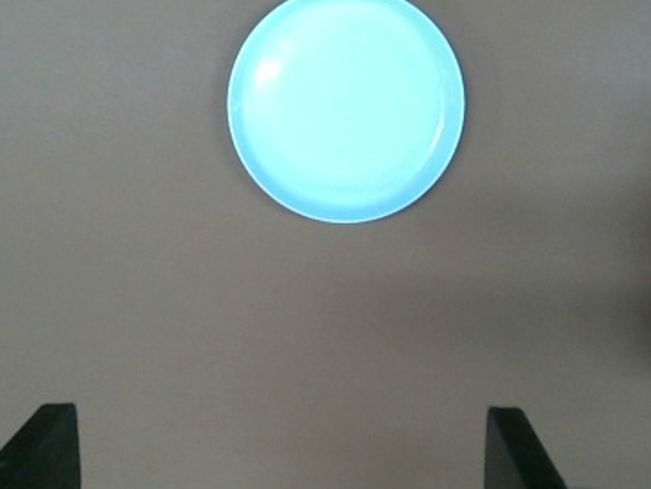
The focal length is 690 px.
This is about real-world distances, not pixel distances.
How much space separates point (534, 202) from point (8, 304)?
0.447m

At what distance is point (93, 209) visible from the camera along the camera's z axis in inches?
22.41

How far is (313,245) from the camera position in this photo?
57.4cm

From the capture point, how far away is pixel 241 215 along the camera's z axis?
569mm

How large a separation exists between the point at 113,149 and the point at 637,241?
0.438 m

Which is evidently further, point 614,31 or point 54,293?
point 54,293

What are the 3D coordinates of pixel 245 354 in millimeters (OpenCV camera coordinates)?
(-67, 91, 592)

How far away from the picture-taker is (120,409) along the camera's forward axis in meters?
0.602

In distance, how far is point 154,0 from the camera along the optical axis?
1.762ft

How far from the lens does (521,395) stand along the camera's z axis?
23.54 inches

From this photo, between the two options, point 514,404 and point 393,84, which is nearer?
point 393,84

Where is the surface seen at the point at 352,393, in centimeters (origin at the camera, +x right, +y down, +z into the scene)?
(2.3, 12.5, 59.8)

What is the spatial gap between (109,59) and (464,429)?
42.7cm

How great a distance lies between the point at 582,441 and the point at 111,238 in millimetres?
434

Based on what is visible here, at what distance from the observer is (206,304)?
0.584m

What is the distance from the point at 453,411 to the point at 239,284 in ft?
0.692

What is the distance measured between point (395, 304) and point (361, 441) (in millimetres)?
123

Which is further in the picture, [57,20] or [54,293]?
[54,293]

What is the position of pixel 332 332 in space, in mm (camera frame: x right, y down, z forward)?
(6, 73, 588)

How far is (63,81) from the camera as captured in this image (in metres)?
0.549

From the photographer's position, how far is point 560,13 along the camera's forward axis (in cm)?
53.7
